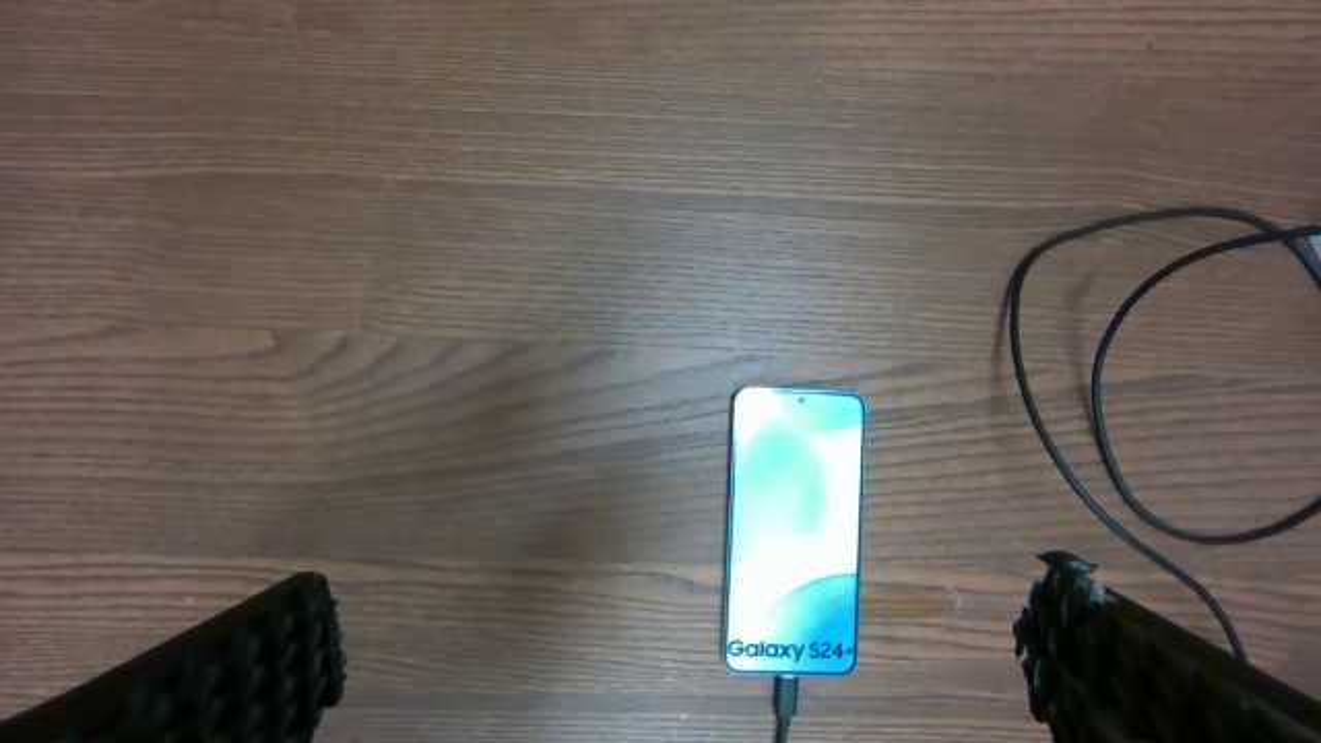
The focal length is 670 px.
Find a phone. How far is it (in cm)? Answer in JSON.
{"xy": [795, 531], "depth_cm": 37.2}
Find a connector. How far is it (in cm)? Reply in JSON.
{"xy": [785, 704], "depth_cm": 37.3}
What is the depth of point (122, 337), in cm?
35.9
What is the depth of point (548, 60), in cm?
38.3
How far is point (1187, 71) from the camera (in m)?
0.414
